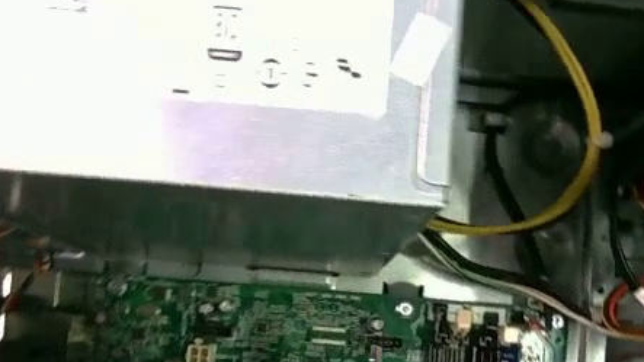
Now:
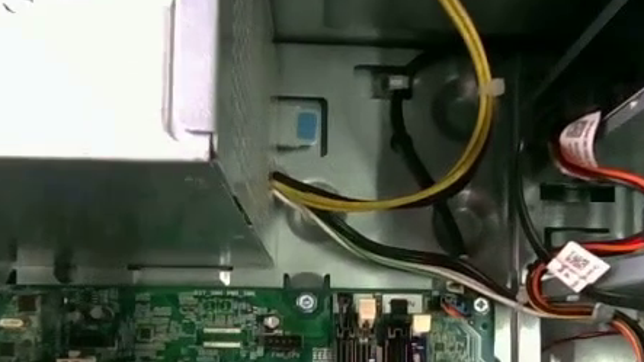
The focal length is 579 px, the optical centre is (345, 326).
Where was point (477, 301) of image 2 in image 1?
[554, 318]
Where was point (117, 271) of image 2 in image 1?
[236, 270]
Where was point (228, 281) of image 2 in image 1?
[335, 285]
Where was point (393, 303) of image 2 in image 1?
[486, 315]
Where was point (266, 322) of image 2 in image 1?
[372, 324]
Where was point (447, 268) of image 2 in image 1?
[533, 288]
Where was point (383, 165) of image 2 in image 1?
[474, 191]
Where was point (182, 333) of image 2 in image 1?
[294, 329]
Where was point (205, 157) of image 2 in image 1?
[441, 205]
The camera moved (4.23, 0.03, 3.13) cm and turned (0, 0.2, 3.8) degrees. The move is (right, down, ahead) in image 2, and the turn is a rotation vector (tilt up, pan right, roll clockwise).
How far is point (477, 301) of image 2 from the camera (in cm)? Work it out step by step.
In image 1: (554, 318)
Lens distortion: small
Without the rotation = (554, 318) rotated by (0, -0.2, -3.8) degrees = (551, 304)
Shift in x = 551 - 477 = 74 px
Pixels from centre = 551 - 345 = 206 px
Depth = (focal length × move right - pixels from centre × move ahead) / shift = (579 × 4.23 - 206 × 3.13) / 74 = (2449.17 - 644.78) / 74 = 1804.39 / 74 = 24.4 cm
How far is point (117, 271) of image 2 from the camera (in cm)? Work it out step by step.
In image 1: (236, 270)
Lens distortion: small
Without the rotation = (236, 270) rotated by (0, -0.2, -3.8) degrees = (230, 277)
Shift in x = 230 - 117 = 113 px
Pixels from centre = 230 - 345 = -115 px
Depth = (focal length × move right - pixels from centre × move ahead) / shift = (579 × 4.23 - (-115) × 3.13) / 113 = (2449.17 - (-359.95)) / 113 = 2809.12 / 113 = 24.9 cm
